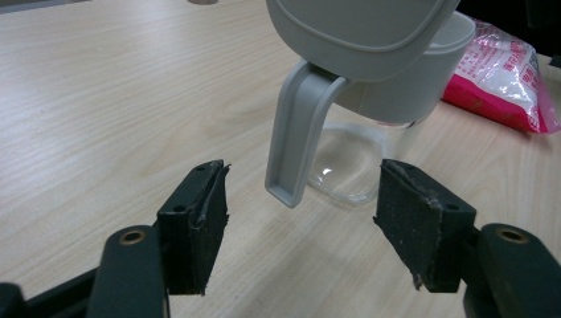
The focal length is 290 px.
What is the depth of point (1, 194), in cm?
16.1
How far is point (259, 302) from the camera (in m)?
0.14
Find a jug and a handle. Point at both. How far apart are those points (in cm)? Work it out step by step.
Jug: pixel (359, 40), depth ≈ 9.8 cm
Handle: pixel (312, 86), depth ≈ 11.7 cm
Difference in the image plane ≈ 1.8 cm
Depth difference = 11.7 − 9.8 = 1.9 cm
Straight-line distance = √(difference in the image plane² + depth difference²) = √(1.8² + 1.9²) = 2.6 cm
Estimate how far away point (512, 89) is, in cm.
24.8
